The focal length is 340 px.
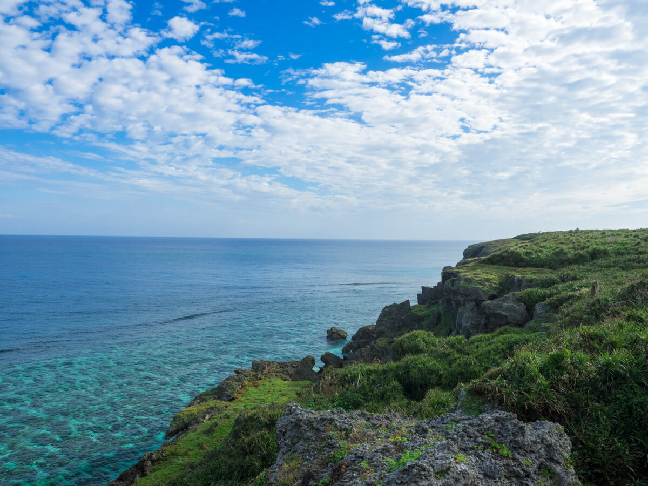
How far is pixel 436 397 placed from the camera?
15289 millimetres

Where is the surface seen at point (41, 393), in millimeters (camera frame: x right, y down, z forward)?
(-29050, 15455, 34688)

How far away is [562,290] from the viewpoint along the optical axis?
26203 mm

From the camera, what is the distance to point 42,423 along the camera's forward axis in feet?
95.8

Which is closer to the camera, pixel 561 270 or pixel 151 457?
pixel 151 457

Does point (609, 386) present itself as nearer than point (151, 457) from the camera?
Yes

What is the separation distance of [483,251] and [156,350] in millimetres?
65512

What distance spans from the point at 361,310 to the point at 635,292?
5926 centimetres

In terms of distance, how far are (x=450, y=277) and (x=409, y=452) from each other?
43.6 m

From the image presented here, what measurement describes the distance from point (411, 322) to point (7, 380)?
48.5m

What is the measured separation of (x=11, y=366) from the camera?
40969 mm

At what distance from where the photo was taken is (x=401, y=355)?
2758 cm

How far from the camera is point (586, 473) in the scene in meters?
8.30

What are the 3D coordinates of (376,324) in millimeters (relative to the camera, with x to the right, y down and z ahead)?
(8254, 12873, 53469)

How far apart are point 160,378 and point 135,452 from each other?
13828 mm

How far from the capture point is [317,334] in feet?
189

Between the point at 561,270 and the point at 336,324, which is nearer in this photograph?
the point at 561,270

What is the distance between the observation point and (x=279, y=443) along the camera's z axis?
42.2 ft

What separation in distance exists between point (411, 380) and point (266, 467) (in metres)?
9.48

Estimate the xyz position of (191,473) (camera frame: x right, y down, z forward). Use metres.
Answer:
(-6.59, 11.49, 16.84)

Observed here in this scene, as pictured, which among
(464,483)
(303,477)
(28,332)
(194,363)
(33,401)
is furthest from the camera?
(28,332)

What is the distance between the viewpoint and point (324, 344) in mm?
52562

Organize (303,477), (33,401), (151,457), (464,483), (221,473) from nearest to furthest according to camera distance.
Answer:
(464,483) → (303,477) → (221,473) → (151,457) → (33,401)
